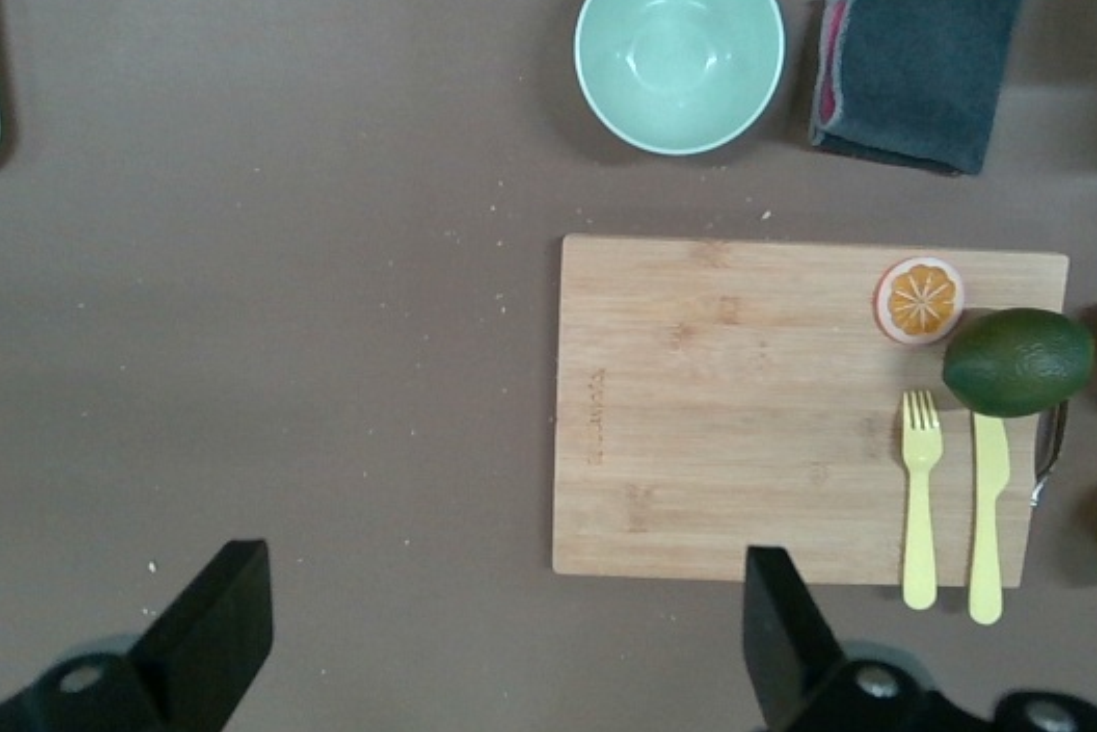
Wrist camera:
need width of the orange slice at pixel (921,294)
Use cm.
Something like 6 cm.

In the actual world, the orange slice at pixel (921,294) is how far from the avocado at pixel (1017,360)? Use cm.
approx 7 cm

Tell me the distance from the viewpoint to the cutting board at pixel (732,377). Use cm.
I'd estimate 53 cm.

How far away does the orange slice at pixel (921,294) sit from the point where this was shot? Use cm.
The orange slice at pixel (921,294) sits about 52 cm away.

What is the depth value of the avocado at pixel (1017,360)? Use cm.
Around 47 cm.

